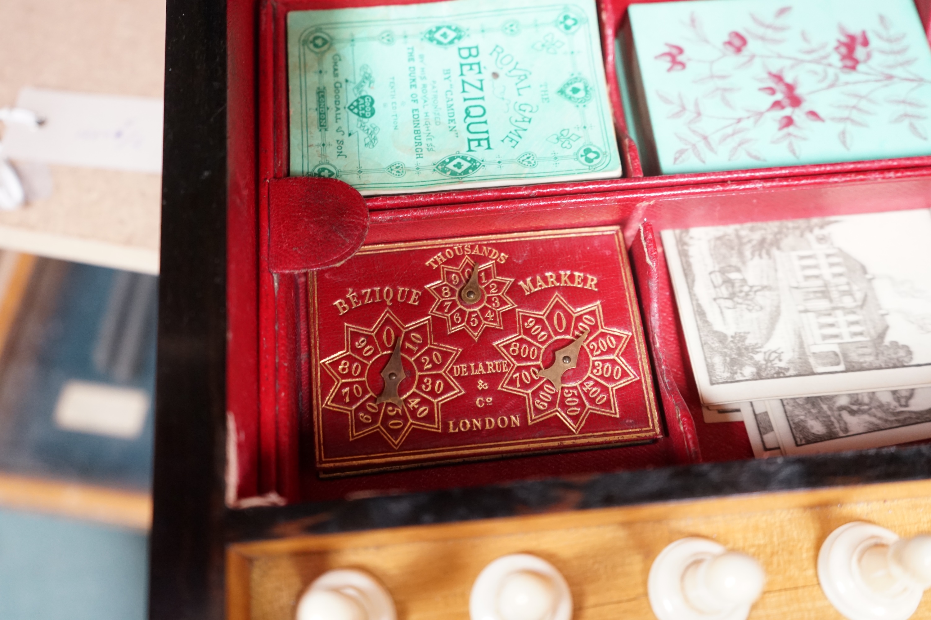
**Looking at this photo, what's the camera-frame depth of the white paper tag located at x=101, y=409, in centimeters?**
31.8cm

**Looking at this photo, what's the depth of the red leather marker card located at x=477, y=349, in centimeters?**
22.3cm

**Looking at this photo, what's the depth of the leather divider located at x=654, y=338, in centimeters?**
22.6cm

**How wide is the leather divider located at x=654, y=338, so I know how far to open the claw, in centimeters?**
0.4cm

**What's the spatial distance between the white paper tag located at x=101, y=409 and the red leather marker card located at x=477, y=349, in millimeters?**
179mm

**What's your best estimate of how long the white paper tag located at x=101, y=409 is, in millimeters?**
36mm

